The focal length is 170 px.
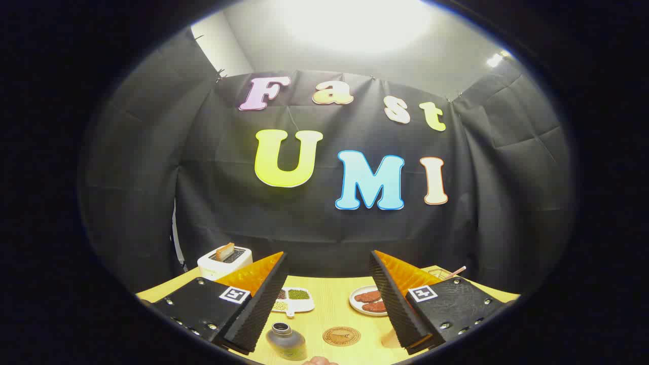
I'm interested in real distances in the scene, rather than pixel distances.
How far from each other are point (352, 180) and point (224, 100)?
0.95m

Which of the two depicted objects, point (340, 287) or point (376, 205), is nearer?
point (340, 287)

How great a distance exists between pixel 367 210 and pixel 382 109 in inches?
25.46

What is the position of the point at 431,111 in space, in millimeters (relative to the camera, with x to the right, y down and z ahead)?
(688, -603, 852)

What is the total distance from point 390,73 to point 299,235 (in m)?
1.39

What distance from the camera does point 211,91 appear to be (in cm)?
72.7

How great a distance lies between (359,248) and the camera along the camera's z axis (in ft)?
2.25

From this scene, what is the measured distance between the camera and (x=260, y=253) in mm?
646

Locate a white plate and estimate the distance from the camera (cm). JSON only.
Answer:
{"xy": [368, 300], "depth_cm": 40.9}

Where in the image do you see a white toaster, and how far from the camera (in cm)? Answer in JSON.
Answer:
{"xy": [228, 262], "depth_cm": 35.6}

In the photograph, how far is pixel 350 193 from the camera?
711mm

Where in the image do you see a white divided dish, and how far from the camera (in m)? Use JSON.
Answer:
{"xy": [297, 298], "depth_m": 0.408}

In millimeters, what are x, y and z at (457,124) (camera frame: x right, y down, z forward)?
(916, -527, 843)

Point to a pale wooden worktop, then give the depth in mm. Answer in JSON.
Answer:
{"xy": [329, 298], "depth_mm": 439}

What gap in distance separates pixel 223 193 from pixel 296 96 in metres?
0.70

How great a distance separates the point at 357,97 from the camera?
80.6 centimetres

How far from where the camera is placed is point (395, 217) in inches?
28.33

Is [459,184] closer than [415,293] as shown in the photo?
No

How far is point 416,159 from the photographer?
2.549 ft

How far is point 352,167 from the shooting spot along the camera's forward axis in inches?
28.76

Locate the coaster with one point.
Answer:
(341, 336)

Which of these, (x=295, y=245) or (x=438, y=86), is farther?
(x=438, y=86)

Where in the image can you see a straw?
[456,272]
